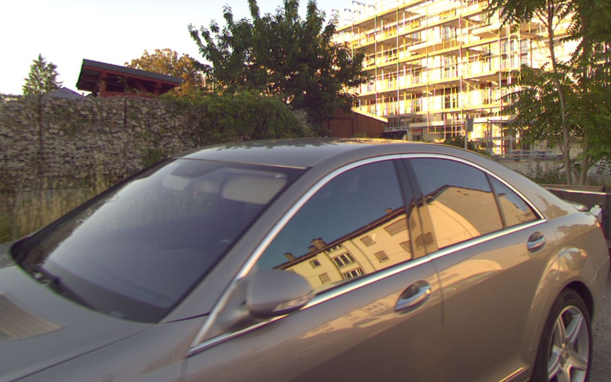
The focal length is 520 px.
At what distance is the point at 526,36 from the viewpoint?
3030 centimetres

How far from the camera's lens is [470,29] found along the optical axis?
123 ft

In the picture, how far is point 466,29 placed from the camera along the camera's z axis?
37611 millimetres

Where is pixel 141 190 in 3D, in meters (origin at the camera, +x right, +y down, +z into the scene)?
(-0.87, 0.00, 2.76)

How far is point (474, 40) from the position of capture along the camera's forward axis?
33.2 metres

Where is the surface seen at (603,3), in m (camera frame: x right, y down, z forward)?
(5.27, -3.19, 9.10)

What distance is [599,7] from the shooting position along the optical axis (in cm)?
960

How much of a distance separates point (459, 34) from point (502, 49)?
13.3 ft

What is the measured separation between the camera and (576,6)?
9.67 meters

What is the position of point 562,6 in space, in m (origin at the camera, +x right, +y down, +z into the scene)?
(4.96, -3.43, 9.90)

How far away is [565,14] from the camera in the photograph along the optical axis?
399 inches

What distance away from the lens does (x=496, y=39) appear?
1280 inches

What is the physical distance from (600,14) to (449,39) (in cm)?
2887

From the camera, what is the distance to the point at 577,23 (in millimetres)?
11419
